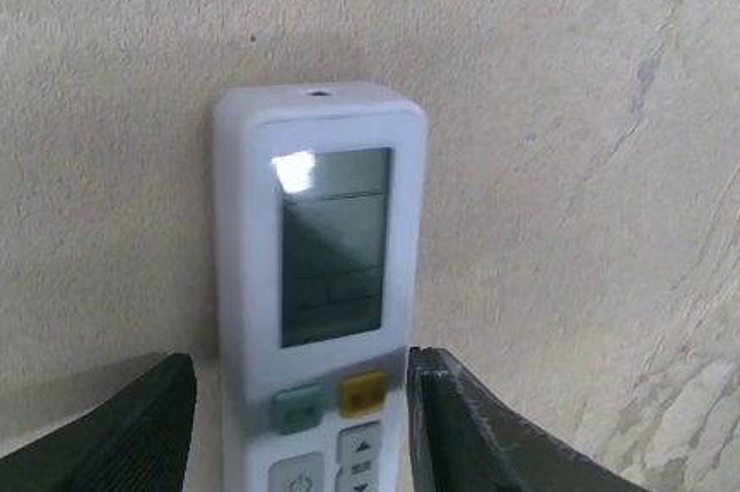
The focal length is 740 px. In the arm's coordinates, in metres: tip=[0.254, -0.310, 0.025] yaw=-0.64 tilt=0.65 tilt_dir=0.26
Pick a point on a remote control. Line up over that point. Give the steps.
Remote control: at (315, 144)
Going straight down, the gripper lands at: (310, 360)
Error right in the image ~ -0.002 m
Error up in the image ~ 0.046 m
Image right, in the arm's axes = (cos(yaw), sin(yaw)) = (cos(-0.64), sin(-0.64)) = (0.802, -0.597)
Image up, in the arm's axes = (-sin(yaw), cos(yaw)) = (0.597, 0.802)
Move = error right * image right + error up * image up = -0.002 * (0.802, -0.597) + 0.046 * (0.597, 0.802) = (0.026, 0.038) m
Target = tip + move = (0.254, -0.310) + (0.026, 0.038) = (0.280, -0.272) m
Length of the move = sqrt(0.026**2 + 0.038**2) = 0.046 m
Lined up to begin with (within 0.02 m)? 0.046 >= 0.02, so no
